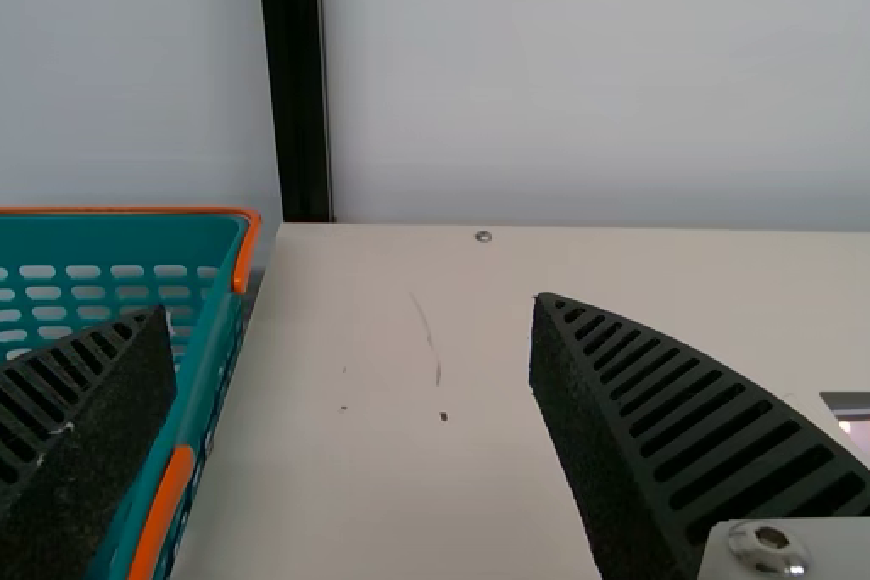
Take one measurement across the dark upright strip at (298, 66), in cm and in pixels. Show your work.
True size ≈ 4.2 cm
Edge pixels: (269, 68), (324, 65)
Size in the image = √((324 − 269)² + (68 − 65)²) = 55 px
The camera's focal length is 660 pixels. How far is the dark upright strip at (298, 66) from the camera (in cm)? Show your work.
Distance = focal length × true size ÷ size in the image = 660 × 4.2 ÷ 55 = 50.4 cm
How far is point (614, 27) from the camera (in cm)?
51.1
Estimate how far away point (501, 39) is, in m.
0.516
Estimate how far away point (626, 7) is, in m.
0.503
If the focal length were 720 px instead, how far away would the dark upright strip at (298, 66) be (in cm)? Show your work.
Distance = focal length × true size ÷ size in the image = 720 × 4.2 ÷ 55 = 55.0 cm
